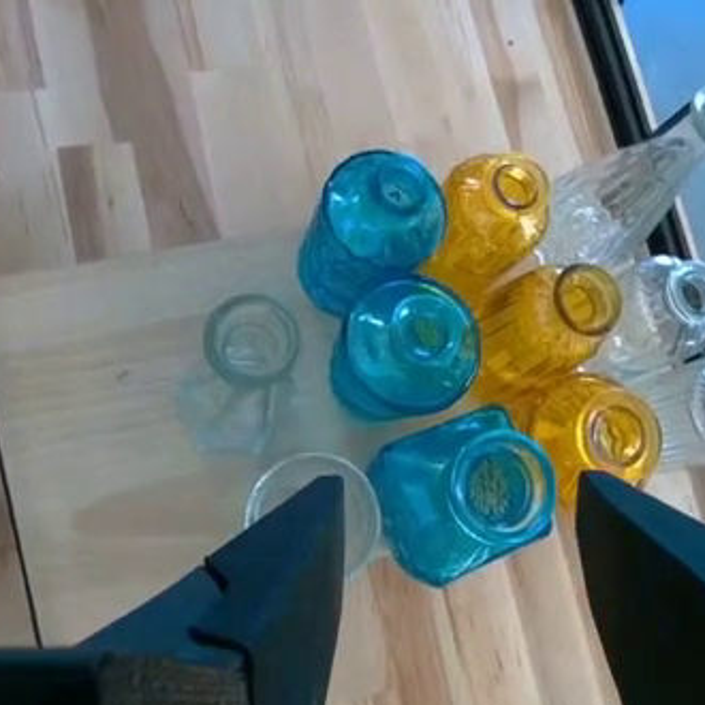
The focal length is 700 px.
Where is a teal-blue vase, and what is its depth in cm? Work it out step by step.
Pixel: (462, 479)
Edge pixels: (432, 428), (495, 556)
Apparent span = sqrt((495 - 432)**2 + (556 - 428)**2) = 143 px
Physical span ~ 6.0 cm
Depth = focal length * physical span / apparent span = 700 * 6.0 / 143 = 29.4 cm
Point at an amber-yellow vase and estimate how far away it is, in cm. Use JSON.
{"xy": [496, 189], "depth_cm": 34.4}
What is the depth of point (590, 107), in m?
0.551
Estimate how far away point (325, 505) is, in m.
0.092
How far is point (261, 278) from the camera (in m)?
0.399
